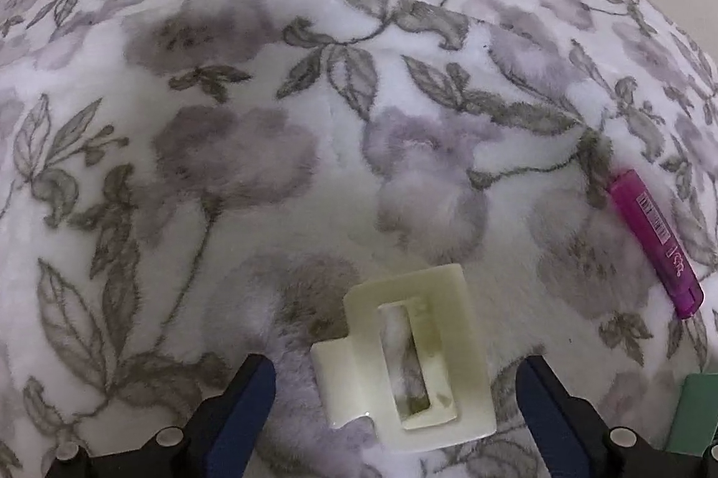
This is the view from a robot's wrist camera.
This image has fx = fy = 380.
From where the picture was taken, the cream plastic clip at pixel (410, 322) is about 11.9 cm away.
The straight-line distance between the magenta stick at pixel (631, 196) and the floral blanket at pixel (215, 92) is 19.1 cm.
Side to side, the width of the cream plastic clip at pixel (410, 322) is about 4.6 cm.
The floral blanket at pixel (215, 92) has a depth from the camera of 13.4 cm.
